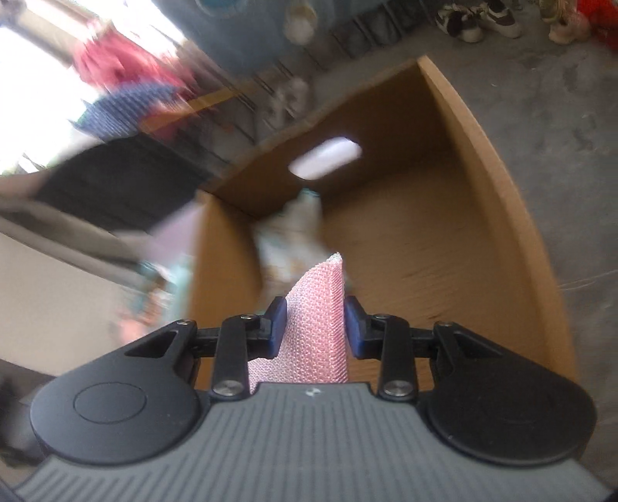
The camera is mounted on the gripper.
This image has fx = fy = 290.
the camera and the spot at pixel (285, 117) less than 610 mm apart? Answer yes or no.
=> no
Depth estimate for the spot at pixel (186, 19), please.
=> approximately 83.8 cm
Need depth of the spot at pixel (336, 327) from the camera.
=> approximately 12.0 cm
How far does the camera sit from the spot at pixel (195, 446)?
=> approximately 4.0 cm
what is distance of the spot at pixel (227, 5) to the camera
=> approximately 80.9 cm
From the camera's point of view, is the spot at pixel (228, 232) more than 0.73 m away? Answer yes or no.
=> no
